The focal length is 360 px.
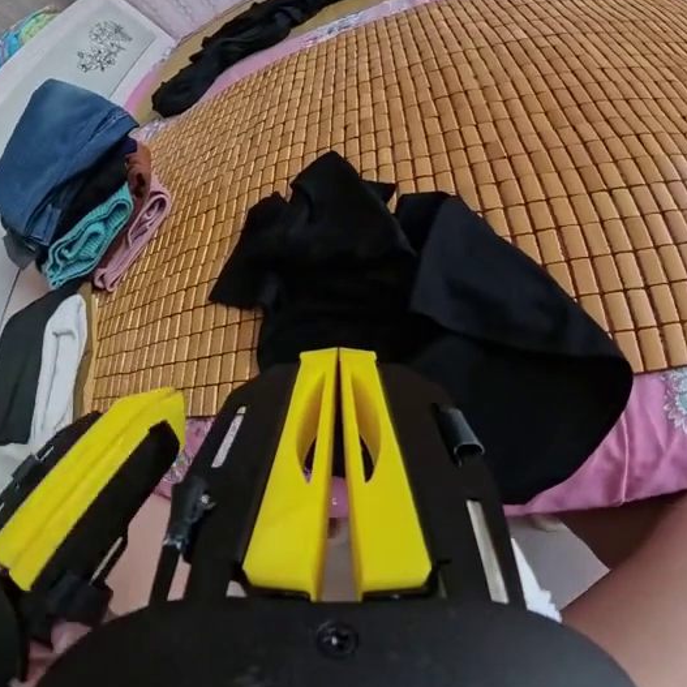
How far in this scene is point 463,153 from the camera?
0.447m

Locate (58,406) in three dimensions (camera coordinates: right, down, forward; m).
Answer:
(-0.514, 0.110, 0.529)

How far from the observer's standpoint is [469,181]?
0.425 m

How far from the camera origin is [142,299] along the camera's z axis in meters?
0.632

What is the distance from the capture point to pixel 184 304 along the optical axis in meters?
0.563

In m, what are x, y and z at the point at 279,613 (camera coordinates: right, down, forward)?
(-0.010, 0.041, 0.046)

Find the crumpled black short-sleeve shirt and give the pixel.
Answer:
[416, 288]

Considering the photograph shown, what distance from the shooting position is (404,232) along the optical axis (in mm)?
384

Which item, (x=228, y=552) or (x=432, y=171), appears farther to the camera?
(x=432, y=171)

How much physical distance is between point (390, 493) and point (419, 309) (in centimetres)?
26.7

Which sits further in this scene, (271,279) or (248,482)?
(271,279)

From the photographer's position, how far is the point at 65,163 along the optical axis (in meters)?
0.497

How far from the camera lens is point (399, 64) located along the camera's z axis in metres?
0.572

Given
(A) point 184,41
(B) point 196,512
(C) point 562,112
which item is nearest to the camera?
(B) point 196,512

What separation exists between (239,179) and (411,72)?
375 mm

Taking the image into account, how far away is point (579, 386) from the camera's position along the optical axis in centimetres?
28.8

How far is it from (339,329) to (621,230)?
337mm

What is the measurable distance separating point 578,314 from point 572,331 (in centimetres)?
1.8
